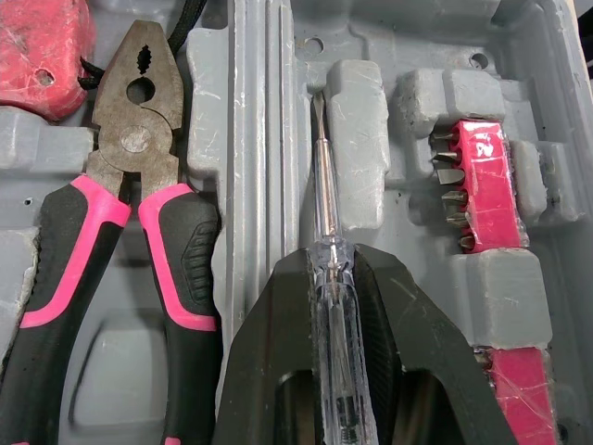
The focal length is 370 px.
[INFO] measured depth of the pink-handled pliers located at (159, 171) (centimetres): 11.1
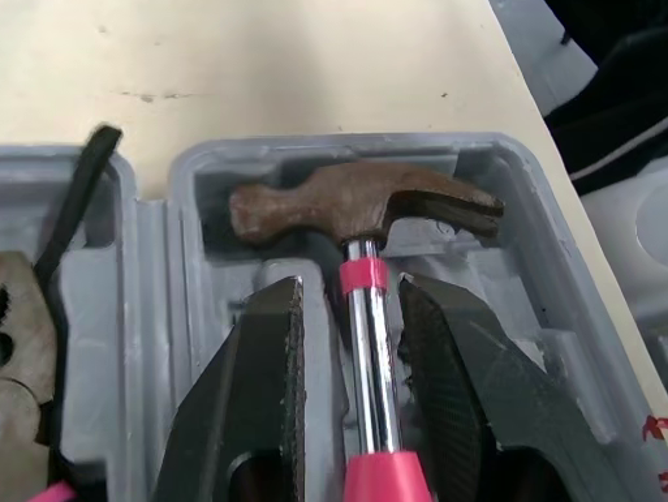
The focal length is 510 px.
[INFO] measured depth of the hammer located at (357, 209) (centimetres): 13.3
